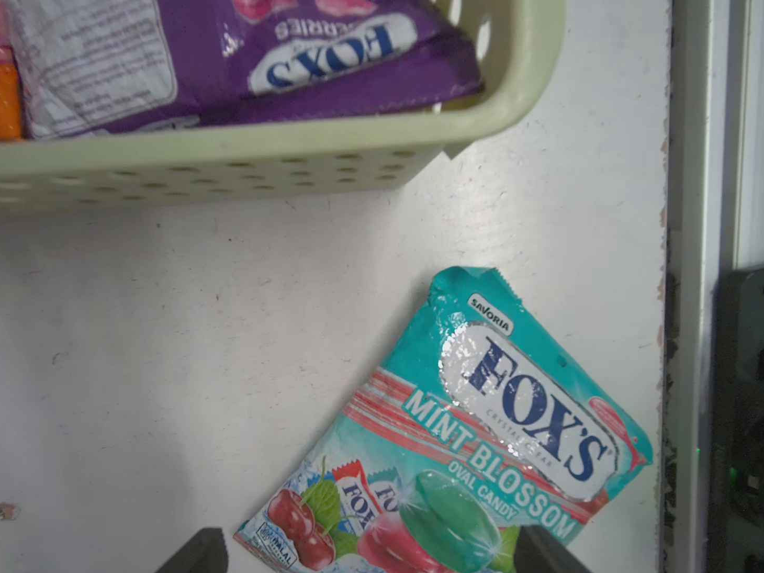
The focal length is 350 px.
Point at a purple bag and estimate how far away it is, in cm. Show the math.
Pixel: (123, 66)
Edges: (19, 69), (479, 69)
Size in pixels = 479 − 19 = 460 px
Physical size ≈ 12.6 cm
Depth = focal length × physical size ÷ size in pixels = 350 × 12.6 ÷ 460 = 9.6 cm
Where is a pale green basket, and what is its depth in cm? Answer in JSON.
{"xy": [349, 153], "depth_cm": 8.7}
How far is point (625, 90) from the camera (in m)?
0.152
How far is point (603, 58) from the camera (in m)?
0.149
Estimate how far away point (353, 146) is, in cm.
8.3
